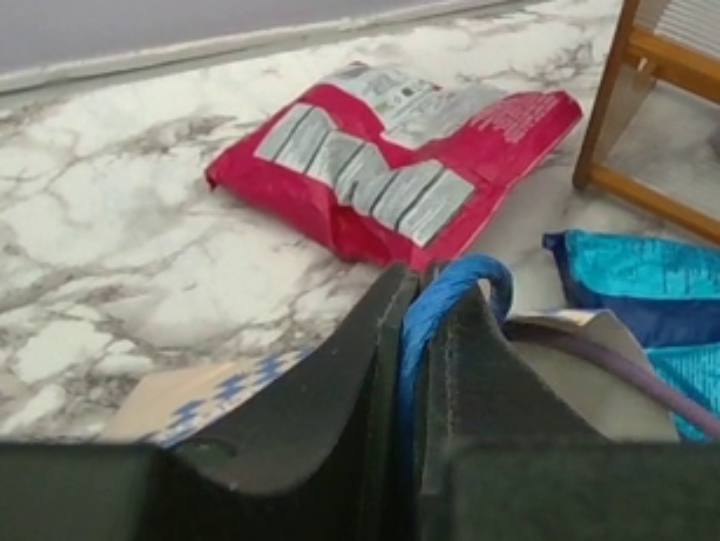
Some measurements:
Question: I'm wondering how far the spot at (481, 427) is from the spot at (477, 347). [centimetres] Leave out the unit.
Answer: 2.3

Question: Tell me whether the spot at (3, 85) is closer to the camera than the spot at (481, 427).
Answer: nope

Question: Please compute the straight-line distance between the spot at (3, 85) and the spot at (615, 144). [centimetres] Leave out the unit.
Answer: 51.7

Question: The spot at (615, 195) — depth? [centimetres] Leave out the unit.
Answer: 72.9

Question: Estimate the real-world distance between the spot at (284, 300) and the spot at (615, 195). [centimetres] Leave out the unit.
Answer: 28.0

